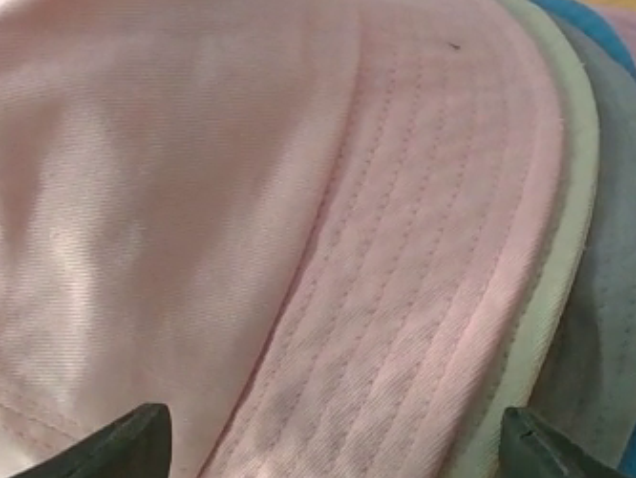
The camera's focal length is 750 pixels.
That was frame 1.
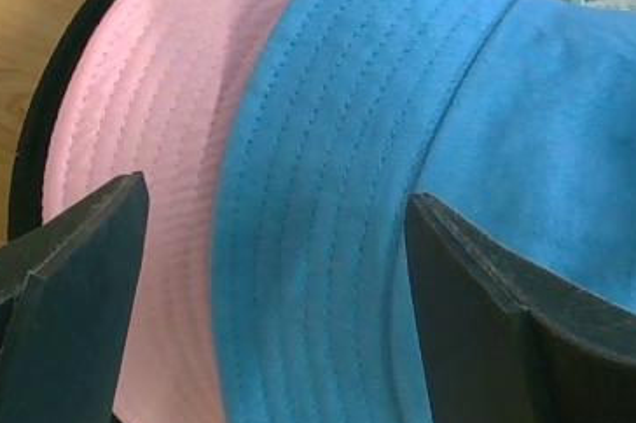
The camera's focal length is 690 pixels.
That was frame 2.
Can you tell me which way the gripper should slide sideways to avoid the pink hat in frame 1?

Right.

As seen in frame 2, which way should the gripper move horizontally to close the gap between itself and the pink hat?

Left.

